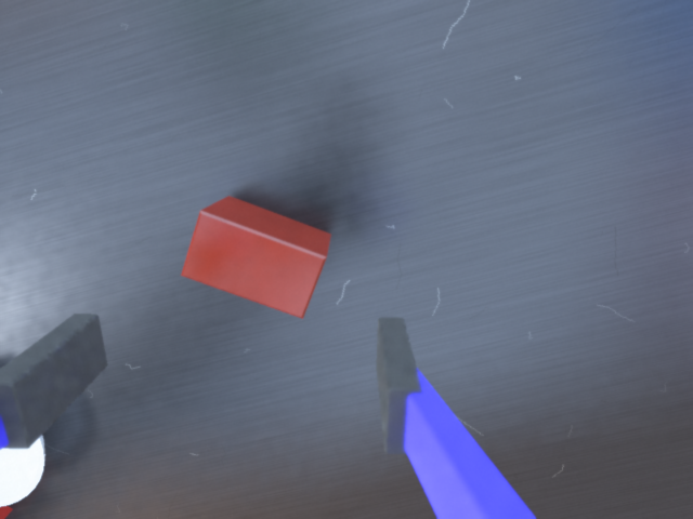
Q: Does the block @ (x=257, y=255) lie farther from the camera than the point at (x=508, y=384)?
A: no
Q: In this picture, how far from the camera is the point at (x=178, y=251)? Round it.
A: 23 centimetres
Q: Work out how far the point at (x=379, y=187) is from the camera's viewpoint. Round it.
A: 22 centimetres
